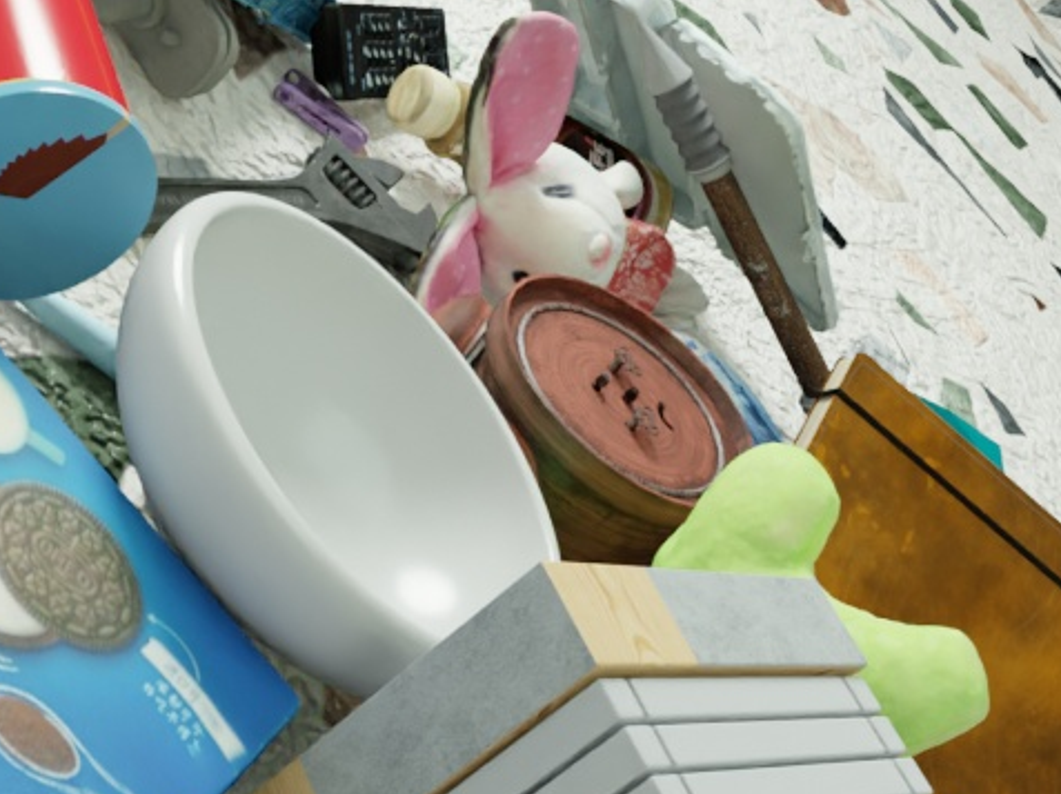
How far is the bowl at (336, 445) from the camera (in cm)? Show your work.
Edges: (154, 232), (451, 634)
Actual span across the view ≈ 15.6 cm
Span in the image = √((451 − 154)² + (634 − 232)²) = 500 px
Focal length ≈ 2040 px
Distance = focal length × actual span / span in the image = 2040 × 15.6 / 500 = 63.6 cm
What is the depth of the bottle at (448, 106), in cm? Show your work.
Edges: (389, 89), (671, 223)
Actual span across the view ≈ 15.3 cm
Span in the image = √((671 − 389)² + (223 − 89)²) = 312 px
Distance = focal length × actual span / span in the image = 2040 × 15.3 / 312 = 100.0 cm
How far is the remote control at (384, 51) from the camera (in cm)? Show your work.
Edges: (310, 53), (449, 53)
Actual span across the view ≈ 6.8 cm
Span in the image = 449 − 310 = 139 px
Distance = focal length × actual span / span in the image = 2040 × 6.8 / 139 = 99.8 cm
